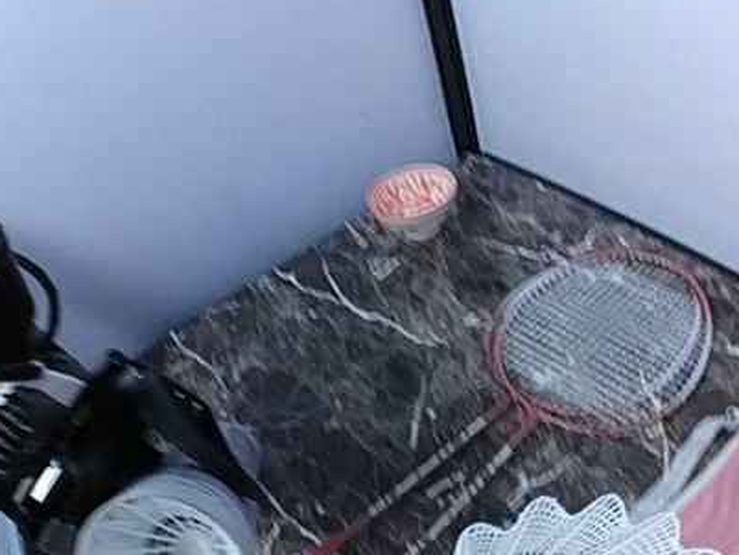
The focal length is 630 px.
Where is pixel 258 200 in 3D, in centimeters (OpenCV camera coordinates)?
(-15.2, -10.7, 85.7)

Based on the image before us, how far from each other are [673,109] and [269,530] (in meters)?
0.595

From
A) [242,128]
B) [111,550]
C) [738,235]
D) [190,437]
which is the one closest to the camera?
[111,550]

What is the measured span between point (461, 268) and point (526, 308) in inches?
4.38

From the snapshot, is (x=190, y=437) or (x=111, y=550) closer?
(x=111, y=550)

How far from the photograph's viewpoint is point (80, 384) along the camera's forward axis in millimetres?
298

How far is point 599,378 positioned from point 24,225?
66.3cm

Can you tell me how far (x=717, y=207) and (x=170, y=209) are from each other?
662 millimetres

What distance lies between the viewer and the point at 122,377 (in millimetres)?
298

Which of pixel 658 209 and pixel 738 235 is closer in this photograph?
pixel 738 235

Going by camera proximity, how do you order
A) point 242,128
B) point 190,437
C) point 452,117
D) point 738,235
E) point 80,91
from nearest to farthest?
point 190,437 → point 738,235 → point 80,91 → point 242,128 → point 452,117

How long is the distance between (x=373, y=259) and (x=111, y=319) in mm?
358

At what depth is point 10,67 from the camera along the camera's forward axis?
0.607 meters

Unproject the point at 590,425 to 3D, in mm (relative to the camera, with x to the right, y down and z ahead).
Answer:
(194, 129, 522)

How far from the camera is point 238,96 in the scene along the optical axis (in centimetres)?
77.9

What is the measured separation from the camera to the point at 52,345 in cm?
34.6

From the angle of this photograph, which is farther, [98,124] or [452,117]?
[452,117]

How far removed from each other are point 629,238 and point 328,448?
423mm

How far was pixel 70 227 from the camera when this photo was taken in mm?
721

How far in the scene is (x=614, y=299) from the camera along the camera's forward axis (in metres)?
0.633

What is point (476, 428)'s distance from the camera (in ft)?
1.824

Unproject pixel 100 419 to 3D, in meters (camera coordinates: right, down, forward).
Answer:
(-0.134, 0.067, 0.289)

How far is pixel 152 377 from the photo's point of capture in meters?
0.295
